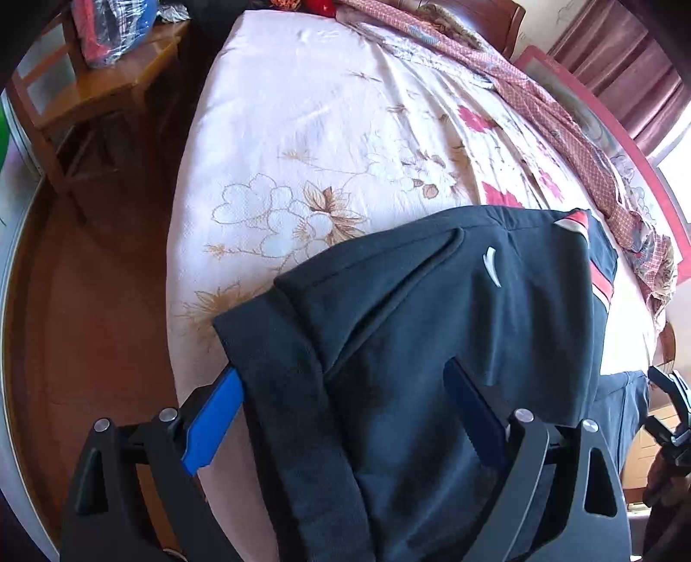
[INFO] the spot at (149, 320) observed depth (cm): 56.5
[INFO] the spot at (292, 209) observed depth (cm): 18.0
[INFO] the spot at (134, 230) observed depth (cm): 62.3
